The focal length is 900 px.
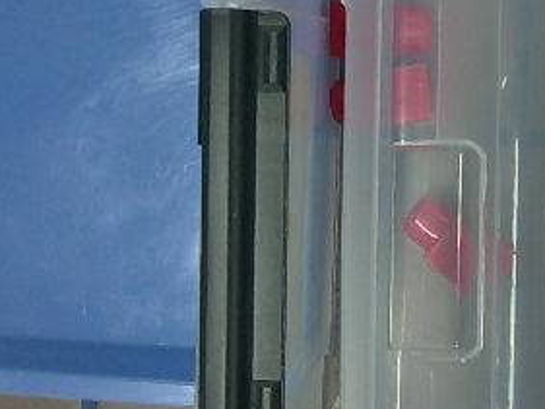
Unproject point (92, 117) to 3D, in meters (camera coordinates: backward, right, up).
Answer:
(-0.542, -0.104, 0.052)

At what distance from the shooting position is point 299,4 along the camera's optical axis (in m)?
0.425

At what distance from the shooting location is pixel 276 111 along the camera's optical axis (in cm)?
35.2

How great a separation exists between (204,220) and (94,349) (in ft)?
0.737

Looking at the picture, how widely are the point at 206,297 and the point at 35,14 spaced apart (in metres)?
0.255

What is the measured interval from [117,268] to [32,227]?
0.183 feet

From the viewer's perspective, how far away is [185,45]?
52.6 centimetres

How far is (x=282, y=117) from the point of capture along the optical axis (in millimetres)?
352

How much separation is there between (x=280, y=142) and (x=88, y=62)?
223 millimetres

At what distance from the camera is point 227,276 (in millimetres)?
360

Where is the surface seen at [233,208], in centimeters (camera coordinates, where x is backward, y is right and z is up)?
(-35.6, -1.5, -0.1)

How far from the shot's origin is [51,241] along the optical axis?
0.556m

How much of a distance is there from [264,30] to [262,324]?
0.116 metres

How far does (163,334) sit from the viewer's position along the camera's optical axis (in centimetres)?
55.1

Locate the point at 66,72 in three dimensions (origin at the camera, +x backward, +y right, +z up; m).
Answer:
(-0.541, -0.118, 0.077)

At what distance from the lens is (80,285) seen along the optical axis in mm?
556

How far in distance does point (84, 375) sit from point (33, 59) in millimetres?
183

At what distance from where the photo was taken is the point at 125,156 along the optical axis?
21.29 inches
